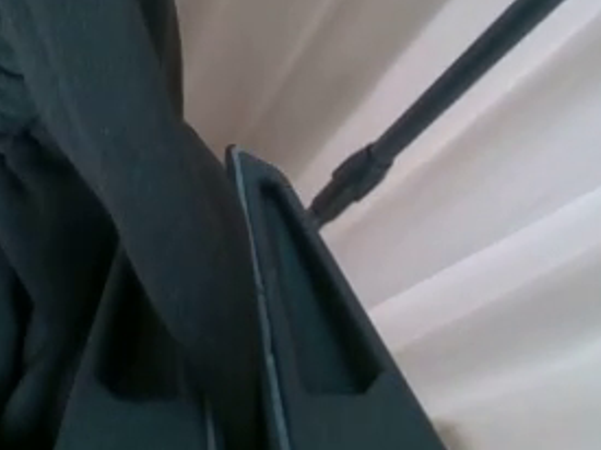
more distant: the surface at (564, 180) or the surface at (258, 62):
the surface at (258, 62)
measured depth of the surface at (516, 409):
112.5 cm
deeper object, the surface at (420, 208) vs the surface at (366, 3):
the surface at (420, 208)
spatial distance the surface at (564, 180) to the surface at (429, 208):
18.3 cm
